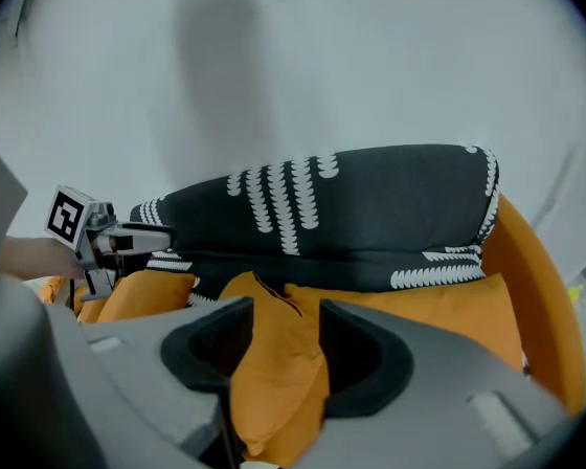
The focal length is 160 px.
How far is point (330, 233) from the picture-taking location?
41.7 cm

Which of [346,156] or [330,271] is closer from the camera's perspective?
[346,156]

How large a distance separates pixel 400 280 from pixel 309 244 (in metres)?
0.26

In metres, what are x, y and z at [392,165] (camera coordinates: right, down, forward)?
(0.229, -0.151, 0.305)

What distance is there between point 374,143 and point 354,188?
12.5 cm

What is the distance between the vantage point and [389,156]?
305 mm

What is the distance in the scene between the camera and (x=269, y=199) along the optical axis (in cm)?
40.4

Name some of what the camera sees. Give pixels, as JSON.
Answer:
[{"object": "cushion", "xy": [265, 315]}]

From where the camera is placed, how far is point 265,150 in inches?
14.80

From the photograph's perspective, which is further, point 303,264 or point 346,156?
point 303,264

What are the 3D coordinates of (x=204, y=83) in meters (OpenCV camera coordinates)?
(-0.212, -0.360, 0.248)

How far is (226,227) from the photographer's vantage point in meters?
0.49

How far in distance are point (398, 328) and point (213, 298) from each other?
1.748 ft

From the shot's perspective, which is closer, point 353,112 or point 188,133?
point 353,112

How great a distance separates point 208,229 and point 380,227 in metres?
0.54

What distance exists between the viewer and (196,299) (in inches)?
18.60

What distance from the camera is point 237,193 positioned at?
41.7cm

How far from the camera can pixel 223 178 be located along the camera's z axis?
43.2cm
